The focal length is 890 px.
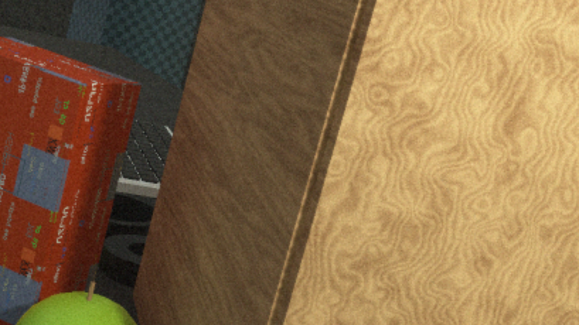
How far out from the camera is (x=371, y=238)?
14.34 inches

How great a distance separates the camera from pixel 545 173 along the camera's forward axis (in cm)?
37.8

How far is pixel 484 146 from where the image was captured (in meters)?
0.366

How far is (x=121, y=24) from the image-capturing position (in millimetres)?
2265

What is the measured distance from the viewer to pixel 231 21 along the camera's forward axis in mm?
542

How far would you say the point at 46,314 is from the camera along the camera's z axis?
473 millimetres

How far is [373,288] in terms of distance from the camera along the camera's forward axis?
0.371 meters
